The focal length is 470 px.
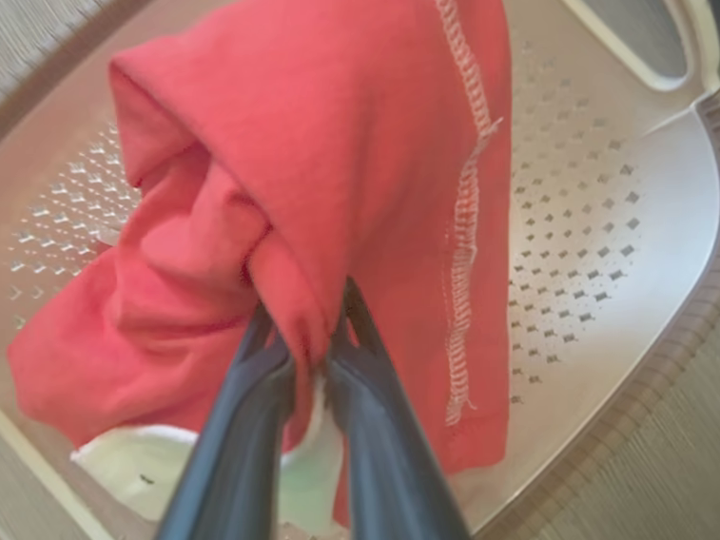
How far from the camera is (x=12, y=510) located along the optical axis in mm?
292

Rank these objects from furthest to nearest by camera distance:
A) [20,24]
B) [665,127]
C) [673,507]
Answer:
[673,507], [20,24], [665,127]

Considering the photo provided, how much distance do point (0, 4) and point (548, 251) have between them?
1.337ft

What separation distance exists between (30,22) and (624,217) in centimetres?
39.6

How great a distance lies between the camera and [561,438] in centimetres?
19.7

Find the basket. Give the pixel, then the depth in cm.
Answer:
(682,217), 19.8 cm

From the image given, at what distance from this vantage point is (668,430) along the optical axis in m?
0.350

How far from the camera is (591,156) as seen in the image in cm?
22.5

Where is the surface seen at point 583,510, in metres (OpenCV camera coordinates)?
(0.151, 0.163, 0.338)

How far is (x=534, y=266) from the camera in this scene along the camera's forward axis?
0.280 metres

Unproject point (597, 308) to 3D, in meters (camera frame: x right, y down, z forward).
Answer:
(0.112, 0.018, 0.230)

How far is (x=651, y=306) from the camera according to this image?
20.5 cm

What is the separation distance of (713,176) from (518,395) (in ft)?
0.405

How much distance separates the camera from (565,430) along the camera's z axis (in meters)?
0.198

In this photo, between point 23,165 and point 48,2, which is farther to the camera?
point 48,2

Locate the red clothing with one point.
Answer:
(340, 112)

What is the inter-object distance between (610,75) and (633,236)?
0.074m

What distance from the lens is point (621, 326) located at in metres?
0.212
